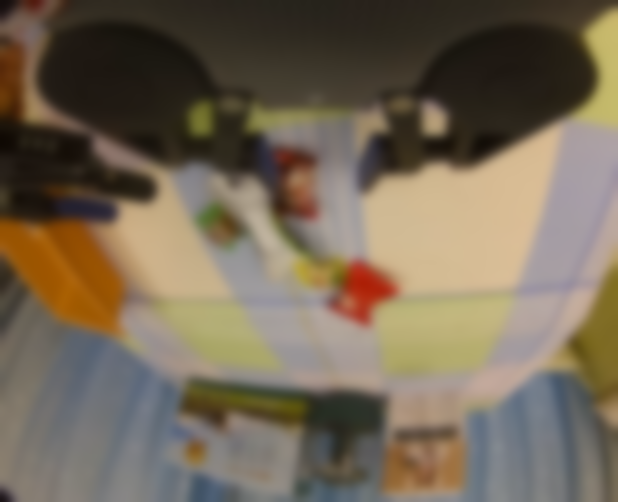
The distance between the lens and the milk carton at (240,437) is 0.436 metres.
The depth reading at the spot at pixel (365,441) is 0.403 metres.
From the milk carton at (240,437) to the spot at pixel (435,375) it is 0.350 metres.
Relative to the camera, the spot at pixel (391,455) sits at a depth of 0.368 metres.
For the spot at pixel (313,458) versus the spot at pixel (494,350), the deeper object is the spot at pixel (313,458).
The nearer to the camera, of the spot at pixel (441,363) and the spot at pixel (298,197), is the spot at pixel (298,197).
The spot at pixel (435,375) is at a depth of 0.379 metres.
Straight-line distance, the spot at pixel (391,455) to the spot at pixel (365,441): 0.053 metres.
